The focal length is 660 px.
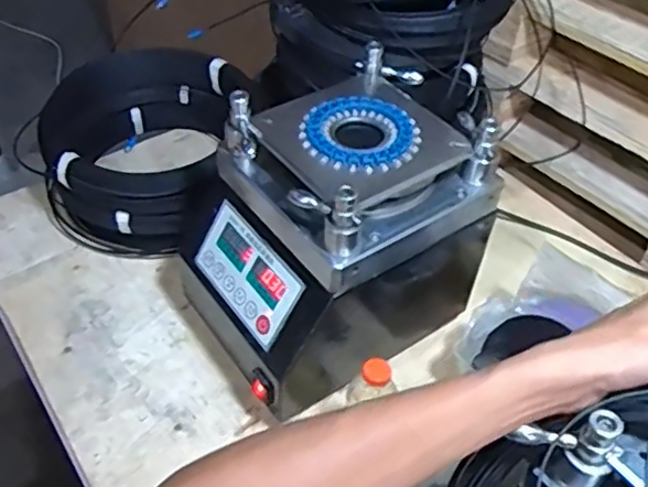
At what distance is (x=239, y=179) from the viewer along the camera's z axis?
700 mm

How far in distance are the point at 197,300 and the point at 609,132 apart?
644mm

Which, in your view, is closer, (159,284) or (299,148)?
(299,148)

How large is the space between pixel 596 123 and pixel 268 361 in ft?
2.066

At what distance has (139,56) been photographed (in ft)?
3.350

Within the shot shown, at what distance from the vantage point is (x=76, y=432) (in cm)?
71.9

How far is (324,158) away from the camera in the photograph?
637 millimetres

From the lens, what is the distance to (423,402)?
407 mm

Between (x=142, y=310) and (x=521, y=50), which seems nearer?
(x=142, y=310)

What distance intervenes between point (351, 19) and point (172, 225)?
376mm

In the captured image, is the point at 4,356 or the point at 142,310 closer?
the point at 142,310

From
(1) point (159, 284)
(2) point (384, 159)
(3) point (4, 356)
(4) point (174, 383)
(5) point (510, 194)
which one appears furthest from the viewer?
(3) point (4, 356)

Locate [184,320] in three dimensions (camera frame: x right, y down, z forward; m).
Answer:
(-0.178, 0.098, 0.836)

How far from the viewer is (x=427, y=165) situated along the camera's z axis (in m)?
0.650

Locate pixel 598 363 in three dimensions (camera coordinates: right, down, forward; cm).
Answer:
(16.8, 7.3, 41.8)

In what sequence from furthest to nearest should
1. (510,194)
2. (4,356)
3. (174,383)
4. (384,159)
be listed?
(4,356) > (510,194) > (174,383) > (384,159)

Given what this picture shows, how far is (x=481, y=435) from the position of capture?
41.4cm

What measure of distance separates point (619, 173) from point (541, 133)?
0.468 feet

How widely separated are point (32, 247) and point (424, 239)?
0.561 meters

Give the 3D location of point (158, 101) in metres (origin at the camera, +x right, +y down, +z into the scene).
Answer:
(-0.271, -0.231, 1.067)

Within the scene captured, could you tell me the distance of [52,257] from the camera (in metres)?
0.891

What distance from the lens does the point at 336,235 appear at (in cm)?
59.1

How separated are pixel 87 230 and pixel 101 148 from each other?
0.689 feet
